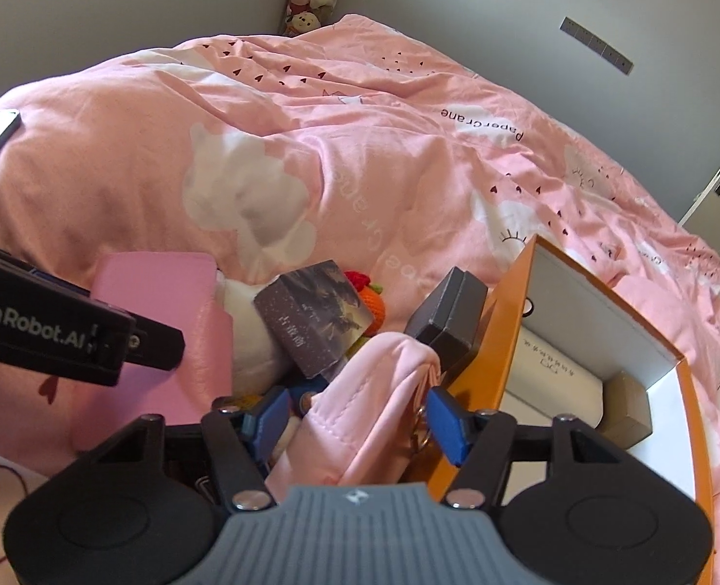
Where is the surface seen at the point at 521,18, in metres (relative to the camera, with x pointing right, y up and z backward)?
(0.816, 1.411, -1.326)

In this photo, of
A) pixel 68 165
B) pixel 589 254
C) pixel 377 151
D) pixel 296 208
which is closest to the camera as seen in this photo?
pixel 68 165

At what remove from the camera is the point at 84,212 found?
0.525 feet

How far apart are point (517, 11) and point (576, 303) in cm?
187.4

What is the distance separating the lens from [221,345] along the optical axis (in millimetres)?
163

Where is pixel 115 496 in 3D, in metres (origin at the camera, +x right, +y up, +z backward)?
(-0.043, -0.035, -0.046)

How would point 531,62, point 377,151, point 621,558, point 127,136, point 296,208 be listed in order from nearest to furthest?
point 621,558 < point 127,136 < point 296,208 < point 377,151 < point 531,62

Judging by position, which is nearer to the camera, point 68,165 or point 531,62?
point 68,165

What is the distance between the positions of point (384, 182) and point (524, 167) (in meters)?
0.370

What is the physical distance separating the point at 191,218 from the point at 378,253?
17.3cm

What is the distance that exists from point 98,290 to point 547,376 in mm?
340

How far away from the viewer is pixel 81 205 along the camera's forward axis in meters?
0.157

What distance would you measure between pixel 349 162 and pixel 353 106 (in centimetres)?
18.4

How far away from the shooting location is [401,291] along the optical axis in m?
0.323

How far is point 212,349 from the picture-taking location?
157mm

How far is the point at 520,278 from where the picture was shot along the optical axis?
235 millimetres

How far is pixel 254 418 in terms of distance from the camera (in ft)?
0.323

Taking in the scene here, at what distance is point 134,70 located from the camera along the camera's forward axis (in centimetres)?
22.8

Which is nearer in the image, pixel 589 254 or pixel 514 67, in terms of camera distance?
pixel 589 254

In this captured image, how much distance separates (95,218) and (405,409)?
0.198m

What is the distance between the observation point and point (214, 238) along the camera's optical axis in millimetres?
229

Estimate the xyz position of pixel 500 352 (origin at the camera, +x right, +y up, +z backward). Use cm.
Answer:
(7.3, -3.1, -17.8)

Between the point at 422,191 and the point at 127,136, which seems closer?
the point at 127,136
